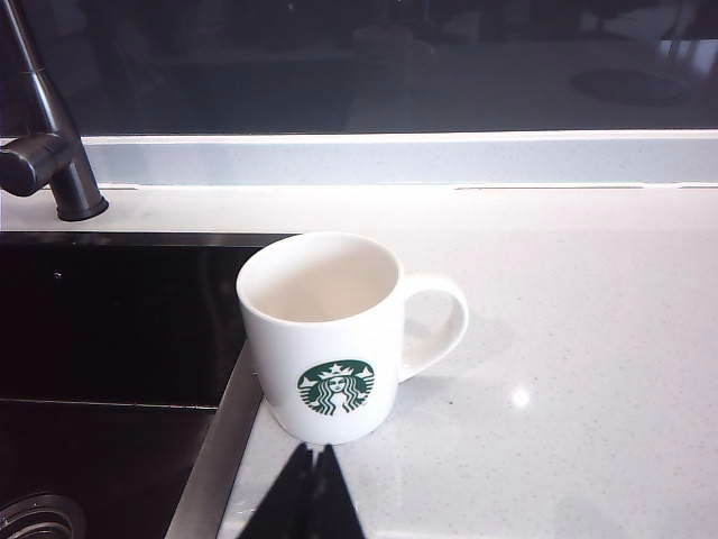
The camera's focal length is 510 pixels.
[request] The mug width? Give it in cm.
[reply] approximately 10.4cm
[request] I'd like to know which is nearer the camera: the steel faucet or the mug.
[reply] the mug
